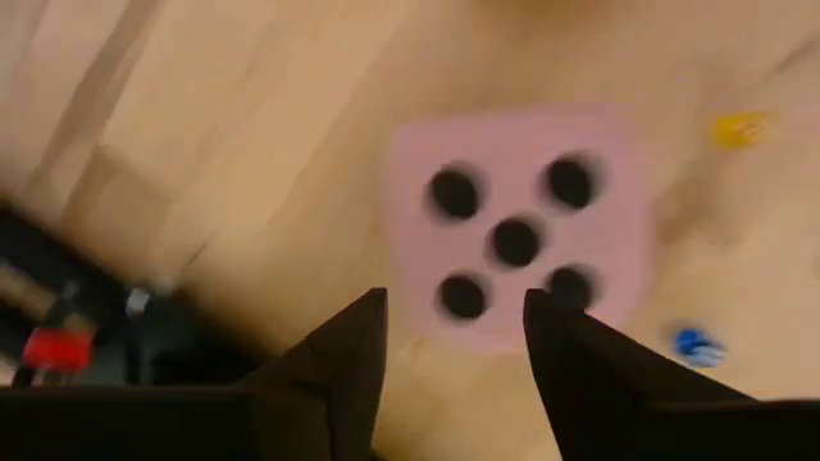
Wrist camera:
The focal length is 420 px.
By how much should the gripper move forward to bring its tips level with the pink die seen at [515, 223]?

95 mm.

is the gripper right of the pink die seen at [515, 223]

No.

